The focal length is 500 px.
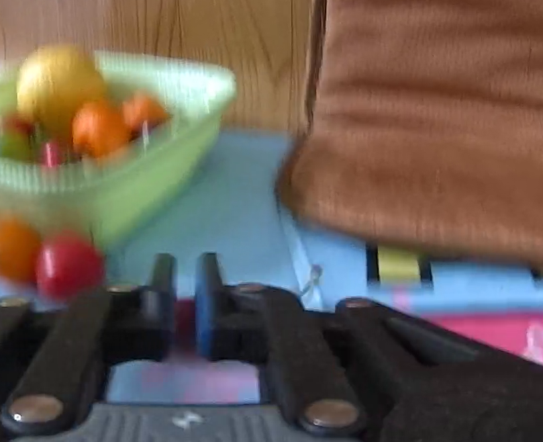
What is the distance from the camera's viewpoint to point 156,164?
0.777ft

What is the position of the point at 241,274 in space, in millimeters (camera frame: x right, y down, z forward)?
(-13, 25, 230)

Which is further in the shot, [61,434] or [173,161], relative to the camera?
[173,161]

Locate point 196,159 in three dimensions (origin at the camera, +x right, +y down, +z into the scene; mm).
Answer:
(-44, -36, 294)

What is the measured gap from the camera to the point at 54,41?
1.284 feet

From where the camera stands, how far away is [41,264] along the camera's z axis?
199mm

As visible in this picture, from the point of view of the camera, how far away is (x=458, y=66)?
33.1cm

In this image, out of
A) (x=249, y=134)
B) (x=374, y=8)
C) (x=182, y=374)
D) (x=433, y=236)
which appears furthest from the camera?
(x=249, y=134)

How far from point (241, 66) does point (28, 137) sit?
6.83 inches

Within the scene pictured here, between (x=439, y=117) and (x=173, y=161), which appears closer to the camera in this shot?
(x=173, y=161)

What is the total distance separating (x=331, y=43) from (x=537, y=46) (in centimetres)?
15.7

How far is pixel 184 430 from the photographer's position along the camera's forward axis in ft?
0.19

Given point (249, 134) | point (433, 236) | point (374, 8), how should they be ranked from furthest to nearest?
point (249, 134) > point (374, 8) > point (433, 236)

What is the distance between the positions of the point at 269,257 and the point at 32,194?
114 millimetres

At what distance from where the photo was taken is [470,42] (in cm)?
32.0

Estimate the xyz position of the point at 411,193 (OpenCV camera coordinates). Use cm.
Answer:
(7.9, -1.3, 27.5)

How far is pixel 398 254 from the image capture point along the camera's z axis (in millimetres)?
246

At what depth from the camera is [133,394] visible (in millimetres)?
170

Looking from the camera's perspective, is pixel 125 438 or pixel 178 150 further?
pixel 178 150

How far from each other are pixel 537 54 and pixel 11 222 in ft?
1.17

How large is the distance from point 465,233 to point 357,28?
6.72 inches

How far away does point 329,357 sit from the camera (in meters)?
0.08

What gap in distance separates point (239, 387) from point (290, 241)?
0.304 ft
